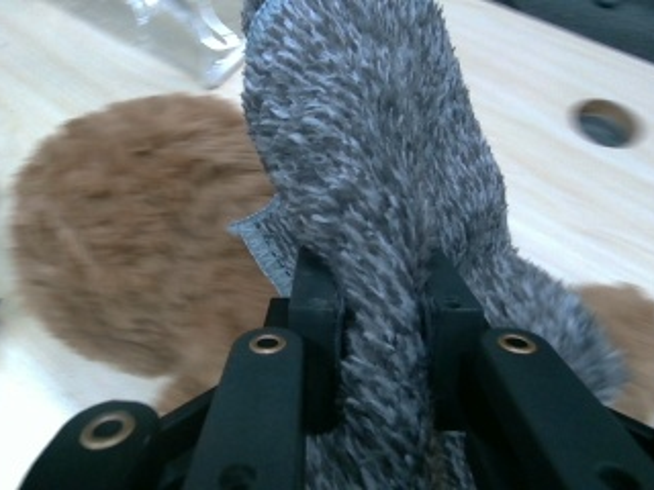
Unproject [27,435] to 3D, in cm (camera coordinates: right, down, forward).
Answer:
(-16.2, 10.3, 23.9)

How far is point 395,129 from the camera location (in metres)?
0.091

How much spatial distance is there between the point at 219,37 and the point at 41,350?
278mm

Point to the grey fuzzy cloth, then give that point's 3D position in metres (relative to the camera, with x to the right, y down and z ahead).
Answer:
(377,154), at (0.010, -0.018, 0.086)

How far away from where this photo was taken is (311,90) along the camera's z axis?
0.286 feet

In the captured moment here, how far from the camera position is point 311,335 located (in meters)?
0.077

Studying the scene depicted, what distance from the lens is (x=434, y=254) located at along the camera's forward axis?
0.094 meters

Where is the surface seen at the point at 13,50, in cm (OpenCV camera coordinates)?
(-27.3, -17.0, 38.5)

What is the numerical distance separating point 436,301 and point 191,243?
0.384ft

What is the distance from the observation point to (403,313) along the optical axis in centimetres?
8.0

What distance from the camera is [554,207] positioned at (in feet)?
0.985

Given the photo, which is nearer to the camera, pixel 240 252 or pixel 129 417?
pixel 129 417

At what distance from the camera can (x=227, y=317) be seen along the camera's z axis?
0.168m

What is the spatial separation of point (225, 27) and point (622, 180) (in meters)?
0.337

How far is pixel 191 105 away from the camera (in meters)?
0.196

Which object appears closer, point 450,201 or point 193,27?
point 450,201

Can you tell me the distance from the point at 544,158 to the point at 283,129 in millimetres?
289

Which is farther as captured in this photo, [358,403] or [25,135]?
[25,135]
